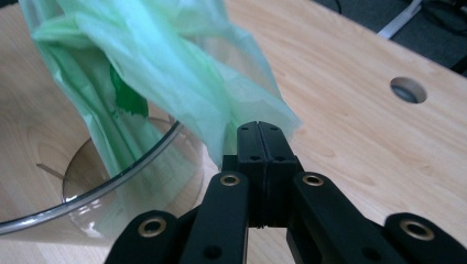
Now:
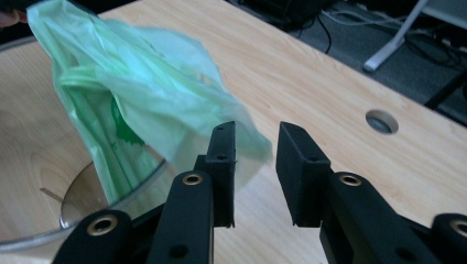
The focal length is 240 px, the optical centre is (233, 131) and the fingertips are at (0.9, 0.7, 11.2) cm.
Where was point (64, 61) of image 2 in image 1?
[44, 9]
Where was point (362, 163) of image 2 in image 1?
[388, 135]
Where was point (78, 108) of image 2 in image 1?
[63, 68]
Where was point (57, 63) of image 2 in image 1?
[35, 12]
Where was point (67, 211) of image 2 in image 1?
[69, 188]
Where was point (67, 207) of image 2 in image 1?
[69, 184]
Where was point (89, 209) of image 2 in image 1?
[93, 186]
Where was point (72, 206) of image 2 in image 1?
[74, 183]
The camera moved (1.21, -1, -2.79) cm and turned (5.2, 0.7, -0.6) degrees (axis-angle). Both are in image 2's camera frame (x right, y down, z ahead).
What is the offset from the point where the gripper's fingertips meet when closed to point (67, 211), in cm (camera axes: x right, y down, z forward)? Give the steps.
Match in image 1: (69, 188)
Lens distortion: small
With the camera's turn undone = (69, 188) rotated by (-5.2, -0.7, 0.6) degrees = (60, 210)
Parallax in x = 60 − 67 = -7 px, too small to triangulate
Depth by eye ≈ 25.9 cm
Right of the camera ≈ -18.0 cm
Down from the camera ≈ 8.8 cm
Offset = (right, down, depth) − fingertips = (-18.0, 8.8, 25.9) − (0.9, 0.7, 11.2) = (-18.9, 8.1, 14.7) cm
Would closing now pinch that exact spot? no
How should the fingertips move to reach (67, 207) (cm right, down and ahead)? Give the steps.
Match in image 1: (69, 184)
Lens distortion: small
With the camera's turn undone = (69, 184) rotated by (-5.2, -0.7, 0.6) degrees = (60, 206)
Parallax in x = 60 − 67 = -7 px, too small to triangulate
Depth by eye ≈ 26.1 cm
Right of the camera ≈ -18.2 cm
Down from the camera ≈ 8.3 cm
Offset = (right, down, depth) − fingertips = (-18.2, 8.3, 26.1) − (0.9, 0.7, 11.2) = (-19.1, 7.6, 14.9) cm
Would closing now pinch that exact spot? no
